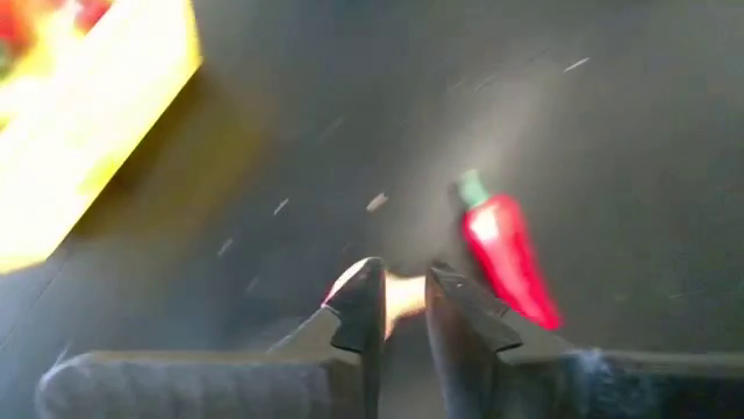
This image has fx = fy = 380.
Question: the yellow basket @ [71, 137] less than 0.21 m from the end effector fingertips
Answer: yes

